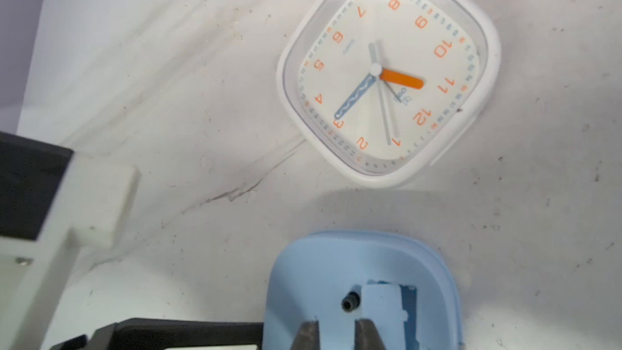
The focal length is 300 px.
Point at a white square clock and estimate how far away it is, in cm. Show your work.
Location: (388, 69)
Endpoints: (311, 9), (463, 132)
Size in pixels = sqrt((463 - 311)^2 + (132 - 9)^2) = 196 px
Real size ≈ 9.1 cm
Depth = focal length * real size / size in pixels = 300 * 9.1 / 196 = 13.9 cm
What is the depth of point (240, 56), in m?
0.23
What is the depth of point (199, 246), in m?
0.23
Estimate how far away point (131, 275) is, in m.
0.25
